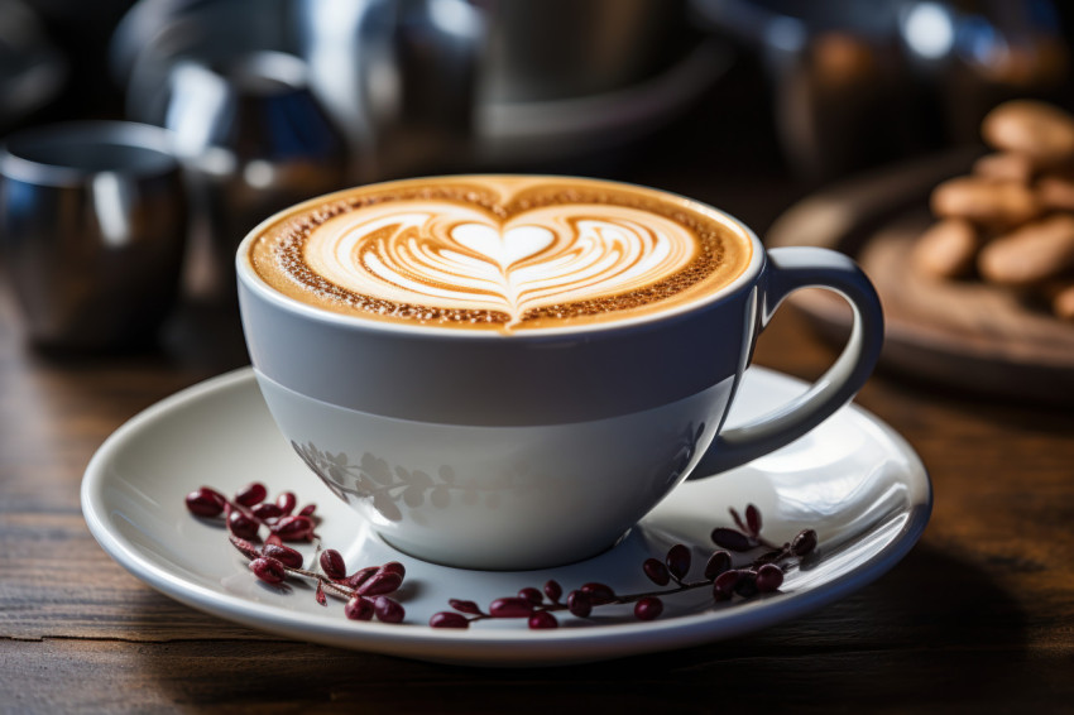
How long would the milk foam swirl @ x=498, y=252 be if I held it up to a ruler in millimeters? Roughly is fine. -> Around 97 millimetres.
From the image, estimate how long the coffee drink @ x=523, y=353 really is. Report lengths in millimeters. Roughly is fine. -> Around 113 millimetres.
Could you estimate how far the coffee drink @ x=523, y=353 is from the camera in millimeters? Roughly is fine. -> Around 338 millimetres.
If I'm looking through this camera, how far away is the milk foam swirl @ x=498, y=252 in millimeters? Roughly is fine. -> Around 387 millimetres.
